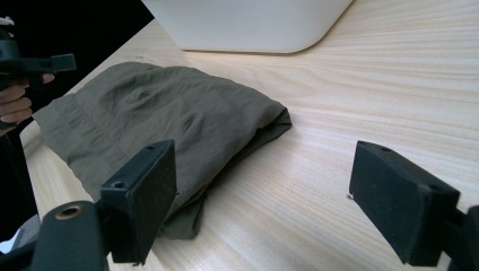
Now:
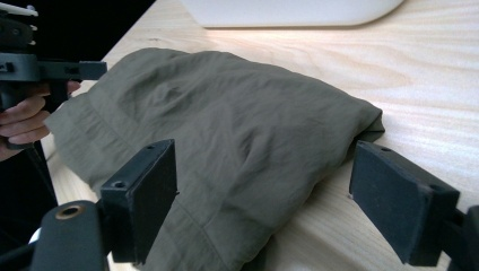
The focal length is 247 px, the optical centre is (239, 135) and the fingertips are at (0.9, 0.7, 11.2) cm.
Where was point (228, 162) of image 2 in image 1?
[173, 137]
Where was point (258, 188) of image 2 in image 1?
[192, 152]
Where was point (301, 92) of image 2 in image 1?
[234, 93]
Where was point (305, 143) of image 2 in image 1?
[226, 123]
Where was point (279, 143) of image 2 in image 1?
[208, 123]
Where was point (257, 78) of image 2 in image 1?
[206, 84]
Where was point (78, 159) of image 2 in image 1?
[60, 142]
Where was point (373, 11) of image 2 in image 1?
[303, 43]
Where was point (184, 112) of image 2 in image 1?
[152, 108]
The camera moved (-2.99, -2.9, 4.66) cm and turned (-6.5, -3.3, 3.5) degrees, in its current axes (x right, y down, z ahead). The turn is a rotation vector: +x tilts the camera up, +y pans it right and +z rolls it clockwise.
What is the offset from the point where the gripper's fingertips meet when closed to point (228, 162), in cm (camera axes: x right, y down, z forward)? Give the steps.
In image 1: (173, 137)
Lens distortion: small
With the camera's turn undone = (173, 137) rotated by (6.5, 3.3, -3.5) degrees = (187, 113)
Disparity in y = 113 − 162 = -49 px
Pixels from centre = 113 − 135 = -22 px
Depth = (focal length × move down − pixels from centre × move ahead) ÷ disparity = (247 × (-2.9) − (-22) × 4.66) ÷ (-49) = (-716.3 − (-102.52)) ÷ (-49) = -613.78 ÷ (-49) = 12.5 cm
Right of the camera = (x − centre x) × depth ÷ focal length = (228 − 239) × 12.5 ÷ 247 = -0.6 cm
Down from the camera = (y − centre y) × depth ÷ focal length = (162 − 135) × 12.5 ÷ 247 = 1.4 cm
Offset = (right, down, depth) − fingertips = (-0.6, 1.4, 12.5) − (0.9, 0.7, 11.2) = (-1.5, 0.7, 1.3) cm
Between the fingers? maybe
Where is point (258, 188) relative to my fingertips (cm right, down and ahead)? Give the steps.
In image 1: (192, 152)
Lens distortion: small
With the camera's turn undone = (192, 152) rotated by (6.5, 3.3, -3.5) degrees = (207, 126)
Disparity in y = 126 − 188 = -62 px
Pixels from centre = 126 − 135 = -9 px
Depth = (focal length × move down − pixels from centre × move ahead) ÷ disparity = (247 × (-2.9) − (-9) × 4.66) ÷ (-62) = (-716.3 − (-41.94)) ÷ (-62) = -674.36 ÷ (-62) = 10.9 cm
Right of the camera = (x − centre x) × depth ÷ focal length = (258 − 239) × 10.9 ÷ 247 = 0.8 cm
Down from the camera = (y − centre y) × depth ÷ focal length = (188 − 135) × 10.9 ÷ 247 = 2.3 cm
Offset = (right, down, depth) − fingertips = (0.8, 2.3, 10.9) − (0.9, 0.7, 11.2) = (-0.1, 1.6, -0.3) cm
Between the fingers? maybe
